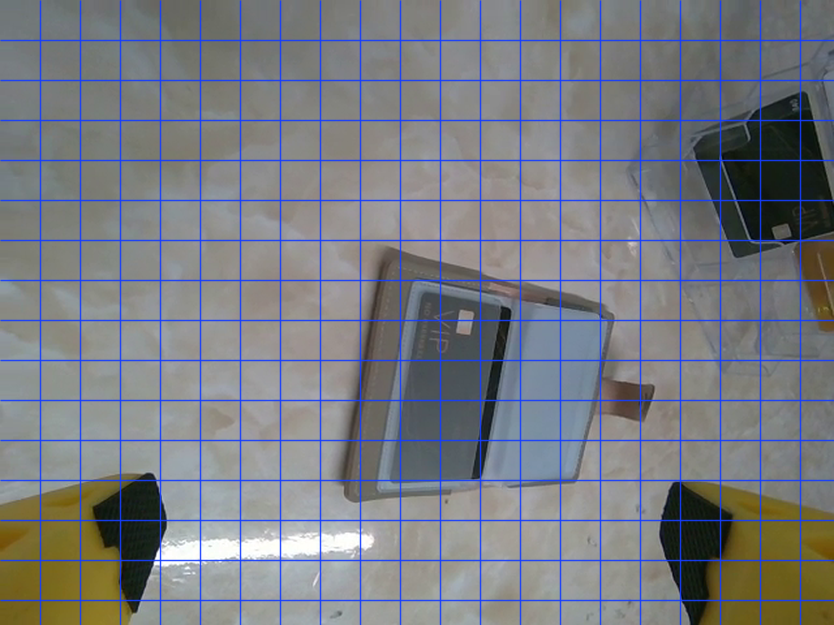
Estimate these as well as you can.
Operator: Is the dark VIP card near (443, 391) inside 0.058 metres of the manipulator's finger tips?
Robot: no
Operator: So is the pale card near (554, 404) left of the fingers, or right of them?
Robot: right
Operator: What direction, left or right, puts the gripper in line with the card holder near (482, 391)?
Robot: right
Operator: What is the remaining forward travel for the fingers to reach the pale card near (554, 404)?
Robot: 0.158 metres
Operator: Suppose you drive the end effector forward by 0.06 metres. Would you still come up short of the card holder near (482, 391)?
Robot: yes
